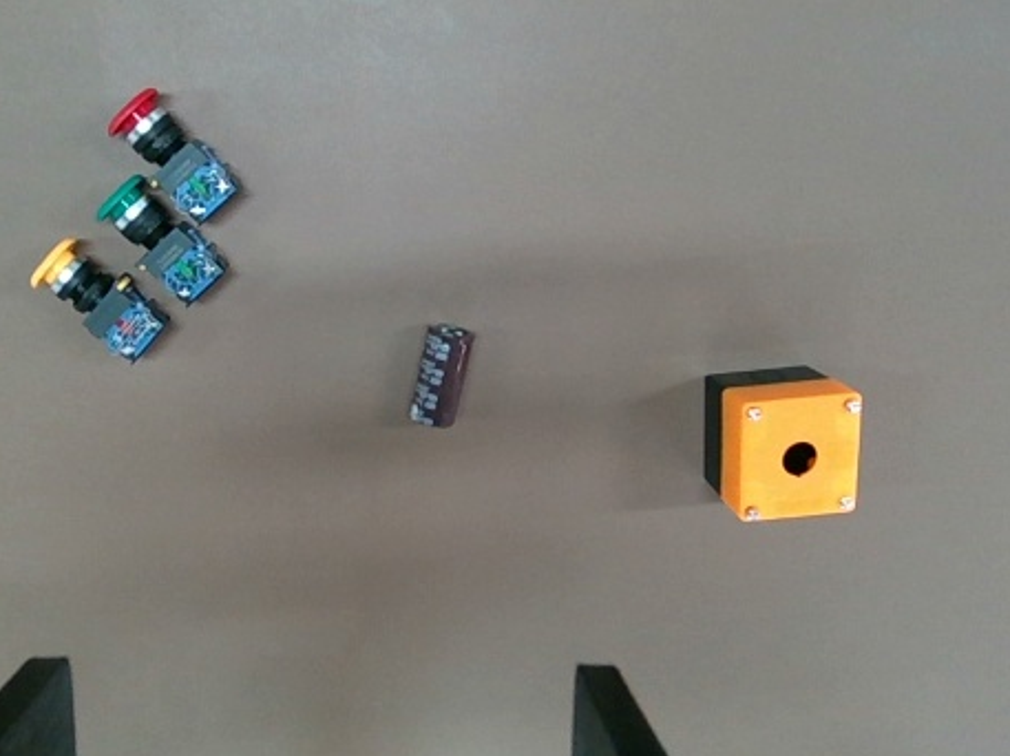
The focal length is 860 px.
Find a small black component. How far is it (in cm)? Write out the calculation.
Location: (440, 379)
Edges: (430, 424), (451, 325)
Apparent size = sqrt((451 - 430)^2 + (424 - 325)^2) = 101 px
Physical size ≈ 6.4 cm
Distance = focal length * physical size / apparent size = 860 * 6.4 / 101 = 54.5 cm
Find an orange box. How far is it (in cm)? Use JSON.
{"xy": [790, 447], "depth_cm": 52.4}
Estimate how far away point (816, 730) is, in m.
0.645
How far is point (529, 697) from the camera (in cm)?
63.4
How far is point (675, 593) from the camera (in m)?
0.611
